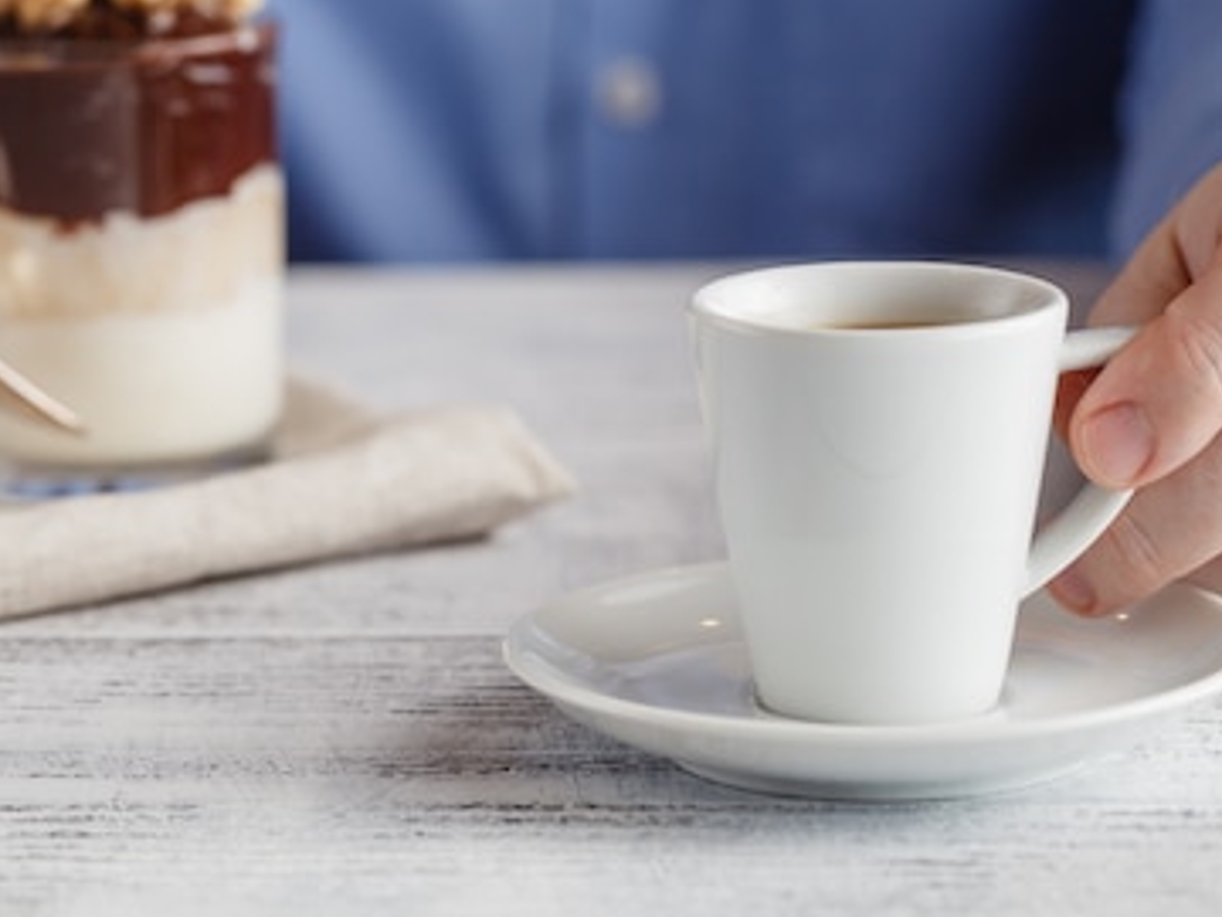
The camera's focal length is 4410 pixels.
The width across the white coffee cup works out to 0.065 m.
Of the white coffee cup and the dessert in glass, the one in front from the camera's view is the white coffee cup.
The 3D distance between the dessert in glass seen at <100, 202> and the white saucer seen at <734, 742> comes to 0.217 m.
